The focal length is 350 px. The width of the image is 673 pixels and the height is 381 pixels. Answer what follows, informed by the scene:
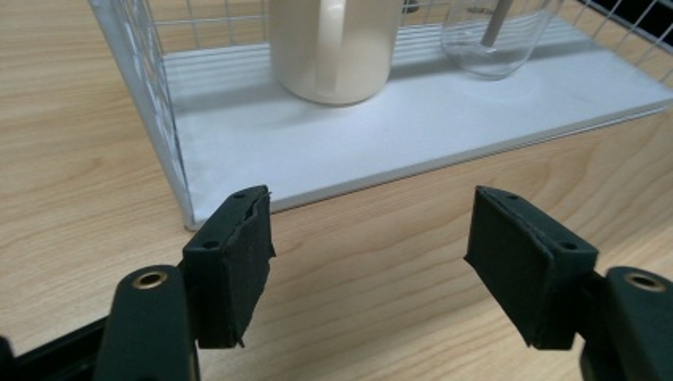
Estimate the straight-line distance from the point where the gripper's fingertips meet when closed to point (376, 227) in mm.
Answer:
84

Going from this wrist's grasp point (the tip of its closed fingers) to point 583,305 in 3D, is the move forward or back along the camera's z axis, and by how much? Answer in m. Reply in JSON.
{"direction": "back", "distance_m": 0.047}

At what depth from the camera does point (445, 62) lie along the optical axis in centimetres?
28.1

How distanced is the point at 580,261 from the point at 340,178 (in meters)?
0.139

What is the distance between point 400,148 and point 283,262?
0.328 ft

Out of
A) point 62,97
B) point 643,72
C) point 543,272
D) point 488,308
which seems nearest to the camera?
point 543,272

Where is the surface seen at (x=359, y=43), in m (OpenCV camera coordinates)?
(0.013, -0.083, 0.195)

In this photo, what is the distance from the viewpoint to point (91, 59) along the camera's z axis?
25.9 centimetres

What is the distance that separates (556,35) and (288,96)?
0.284m

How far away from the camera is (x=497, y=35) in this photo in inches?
9.48

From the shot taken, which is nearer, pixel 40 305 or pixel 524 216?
pixel 524 216

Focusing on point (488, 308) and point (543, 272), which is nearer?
point (543, 272)

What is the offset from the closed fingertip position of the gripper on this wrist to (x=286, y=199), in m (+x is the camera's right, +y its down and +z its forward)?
(-0.036, -0.003, 0.070)

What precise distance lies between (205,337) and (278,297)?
93mm

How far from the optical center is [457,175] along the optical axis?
227 mm

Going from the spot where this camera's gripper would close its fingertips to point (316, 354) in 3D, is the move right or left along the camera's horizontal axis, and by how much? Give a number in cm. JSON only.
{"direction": "left", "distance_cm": 1.8}

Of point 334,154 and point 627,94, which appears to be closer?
point 334,154

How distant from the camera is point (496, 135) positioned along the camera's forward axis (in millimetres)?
232

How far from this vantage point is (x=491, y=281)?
90 millimetres

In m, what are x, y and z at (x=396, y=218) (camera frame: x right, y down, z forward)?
(0.035, 0.016, 0.201)

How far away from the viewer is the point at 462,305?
17.2 cm

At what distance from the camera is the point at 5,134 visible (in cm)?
20.8

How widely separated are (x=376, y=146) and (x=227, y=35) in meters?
0.179

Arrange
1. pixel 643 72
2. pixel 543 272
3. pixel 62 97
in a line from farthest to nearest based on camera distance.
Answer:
1. pixel 643 72
2. pixel 62 97
3. pixel 543 272

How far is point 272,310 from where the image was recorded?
161 mm

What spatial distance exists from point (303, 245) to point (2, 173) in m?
0.173

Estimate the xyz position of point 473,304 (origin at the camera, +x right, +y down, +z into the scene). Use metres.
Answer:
(0.069, 0.057, 0.173)
